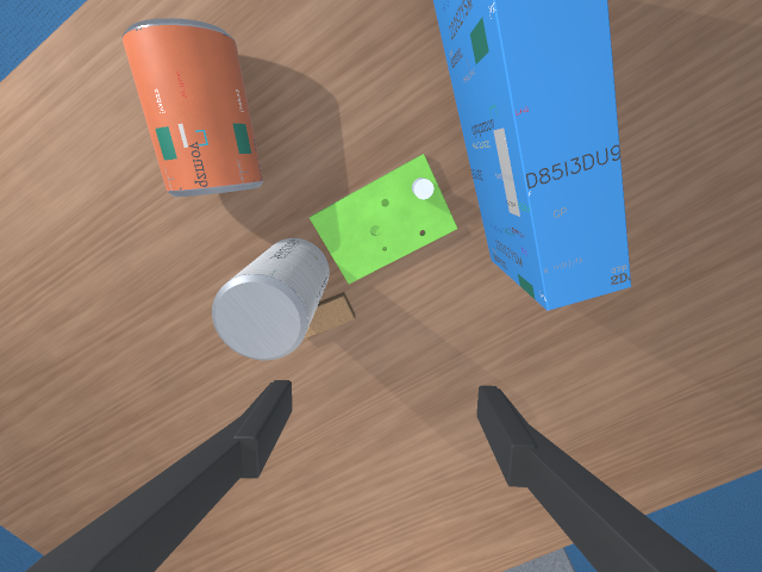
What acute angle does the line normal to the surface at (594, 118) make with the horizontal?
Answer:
90°
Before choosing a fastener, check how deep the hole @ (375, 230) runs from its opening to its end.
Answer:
0.004 meters
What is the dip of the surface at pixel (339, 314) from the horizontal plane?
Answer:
0°
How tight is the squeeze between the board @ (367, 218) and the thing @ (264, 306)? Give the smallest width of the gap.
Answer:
0.007 meters
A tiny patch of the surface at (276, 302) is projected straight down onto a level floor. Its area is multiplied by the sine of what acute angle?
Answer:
90°
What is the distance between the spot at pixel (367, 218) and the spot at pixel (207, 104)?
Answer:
0.150 meters
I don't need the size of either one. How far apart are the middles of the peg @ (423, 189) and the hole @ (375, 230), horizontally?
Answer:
0.057 meters
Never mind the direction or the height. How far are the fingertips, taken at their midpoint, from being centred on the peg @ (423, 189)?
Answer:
0.083 meters
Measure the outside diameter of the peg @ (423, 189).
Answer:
0.017 meters
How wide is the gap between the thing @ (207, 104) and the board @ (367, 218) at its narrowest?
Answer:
0.050 meters
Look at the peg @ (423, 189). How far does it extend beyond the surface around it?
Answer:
0.020 meters
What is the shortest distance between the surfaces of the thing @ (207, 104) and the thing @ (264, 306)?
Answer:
0.051 meters
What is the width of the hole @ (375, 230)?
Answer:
0.010 meters
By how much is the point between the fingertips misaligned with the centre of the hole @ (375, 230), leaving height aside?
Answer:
0.036 meters
